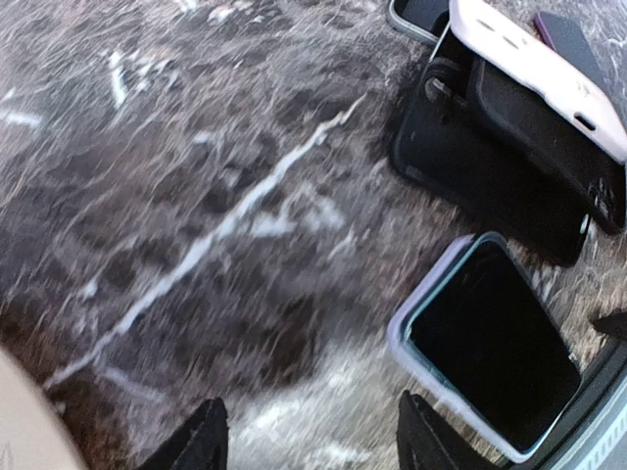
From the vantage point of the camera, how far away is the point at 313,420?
0.150 meters

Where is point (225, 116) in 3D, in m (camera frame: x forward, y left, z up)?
(0.159, 0.040, 0.060)

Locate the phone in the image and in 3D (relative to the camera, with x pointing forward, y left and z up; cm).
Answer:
[490, 343], at (14.9, -9.5, -5.5)

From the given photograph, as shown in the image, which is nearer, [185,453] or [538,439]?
[185,453]

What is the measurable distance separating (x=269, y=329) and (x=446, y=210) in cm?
11.1

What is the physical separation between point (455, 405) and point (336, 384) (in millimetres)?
65

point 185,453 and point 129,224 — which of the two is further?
point 129,224

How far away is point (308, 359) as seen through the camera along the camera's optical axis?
0.153m

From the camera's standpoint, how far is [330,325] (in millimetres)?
156

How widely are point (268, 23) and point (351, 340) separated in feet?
0.587

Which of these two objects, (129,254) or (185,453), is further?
(129,254)

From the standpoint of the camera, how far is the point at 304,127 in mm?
164

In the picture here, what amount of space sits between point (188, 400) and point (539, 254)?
21.7 centimetres

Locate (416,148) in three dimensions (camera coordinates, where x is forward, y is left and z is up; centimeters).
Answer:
(16.5, -5.8, 4.6)

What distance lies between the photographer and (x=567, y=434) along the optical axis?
17.2cm

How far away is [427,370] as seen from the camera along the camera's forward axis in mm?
144

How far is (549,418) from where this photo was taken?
0.155m

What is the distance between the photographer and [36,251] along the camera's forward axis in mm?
138
